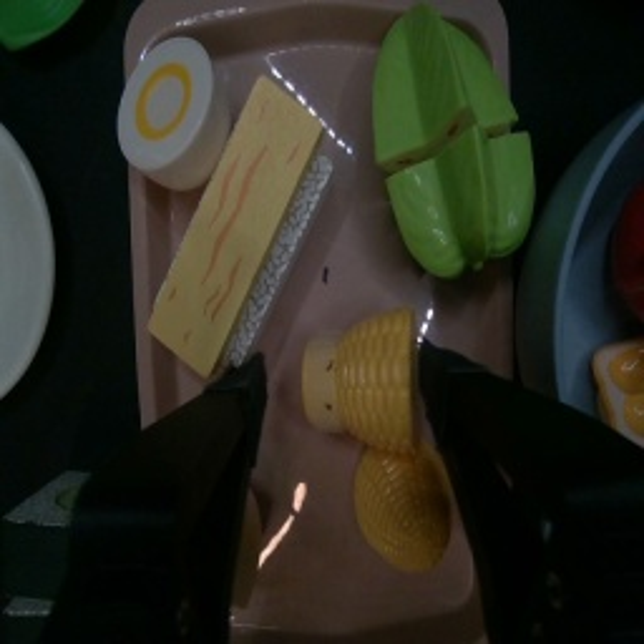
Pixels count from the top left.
1. The pink tray at pixel (184, 388) to the point at pixel (232, 225), how far? No need to be exact.
Best guess: 7 centimeters.
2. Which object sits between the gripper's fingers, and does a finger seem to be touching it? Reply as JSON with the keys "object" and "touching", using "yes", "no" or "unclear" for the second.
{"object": "bumpy yellow toy food piece", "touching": "unclear"}
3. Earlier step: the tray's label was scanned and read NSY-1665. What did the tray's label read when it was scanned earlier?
NSY-1665
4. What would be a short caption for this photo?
Robot gripper over toy food
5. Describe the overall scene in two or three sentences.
A pink tray on a dark surface holds several pieces of toy food, including a green vegetable-like piece, a yellow block with reddish streaks and a white piece with a yellow ring. Two black gripper fingers reach in from the bottom of the view around a bumpy yellow piece. Parts of other dishes show at the left and right edges.
